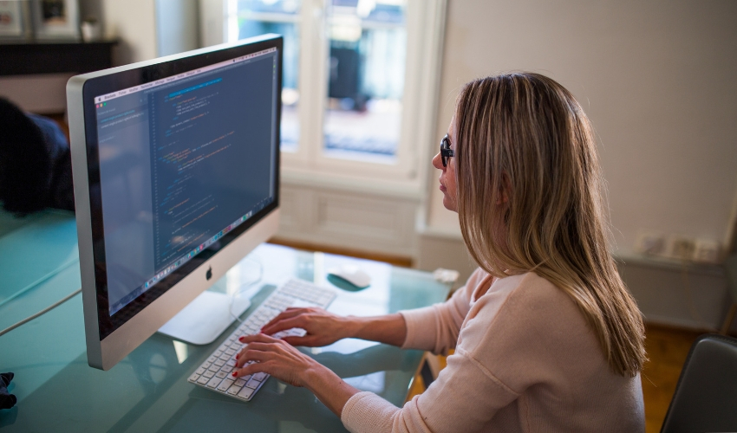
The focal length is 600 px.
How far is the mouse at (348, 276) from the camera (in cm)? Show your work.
Edges: (331, 268), (369, 286)
Real span ≈ 10.0 cm
Span in pixels = √((369 - 331)² + (286 - 268)²) = 42 px
Depth = focal length × real span / span in pixels = 600 × 10.0 / 42 = 142.9 cm
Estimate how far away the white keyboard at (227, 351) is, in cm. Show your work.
Edges: (318, 285), (217, 392)
Real span ≈ 27.9 cm
Span in pixels = √((318 - 217)² + (392 - 285)²) = 147 px
Depth = focal length × real span / span in pixels = 600 × 27.9 / 147 = 113.9 cm
